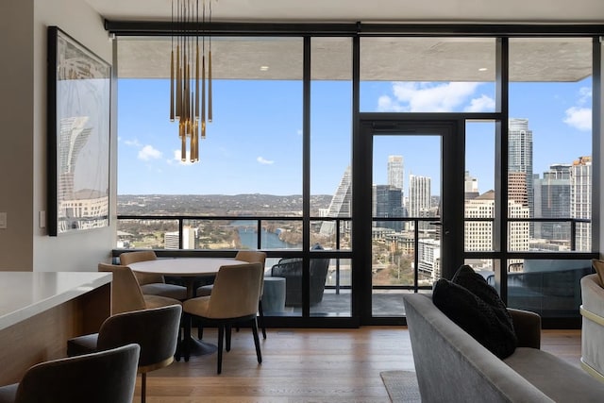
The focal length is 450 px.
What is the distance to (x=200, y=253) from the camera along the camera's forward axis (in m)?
4.61

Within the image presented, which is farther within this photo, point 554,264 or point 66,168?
point 554,264

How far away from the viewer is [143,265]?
3.87 metres

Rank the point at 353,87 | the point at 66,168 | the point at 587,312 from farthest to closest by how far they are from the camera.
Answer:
the point at 353,87
the point at 66,168
the point at 587,312

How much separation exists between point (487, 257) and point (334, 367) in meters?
2.14

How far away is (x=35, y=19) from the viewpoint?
326 centimetres

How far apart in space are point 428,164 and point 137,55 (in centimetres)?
329

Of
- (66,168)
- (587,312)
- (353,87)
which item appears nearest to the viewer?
(587,312)

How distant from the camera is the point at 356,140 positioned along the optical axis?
4574 millimetres

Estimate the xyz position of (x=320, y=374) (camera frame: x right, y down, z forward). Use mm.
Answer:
(135, 1266, 3293)

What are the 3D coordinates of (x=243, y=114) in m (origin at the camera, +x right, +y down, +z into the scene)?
(-0.62, -0.93, 4.81)

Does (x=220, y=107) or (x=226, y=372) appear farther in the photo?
(x=220, y=107)

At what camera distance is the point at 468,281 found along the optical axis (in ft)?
8.38

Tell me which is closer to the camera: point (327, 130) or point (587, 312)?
point (587, 312)

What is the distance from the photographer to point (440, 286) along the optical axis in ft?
7.49

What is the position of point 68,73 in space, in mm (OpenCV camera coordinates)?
(-1862, -1023, 3582)

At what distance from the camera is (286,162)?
4.72m

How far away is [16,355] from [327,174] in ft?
11.2

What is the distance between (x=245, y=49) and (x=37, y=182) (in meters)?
2.43

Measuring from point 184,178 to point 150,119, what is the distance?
74 cm

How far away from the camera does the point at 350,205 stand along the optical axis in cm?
464

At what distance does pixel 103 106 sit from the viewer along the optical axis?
13.9ft

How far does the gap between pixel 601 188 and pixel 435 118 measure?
182cm
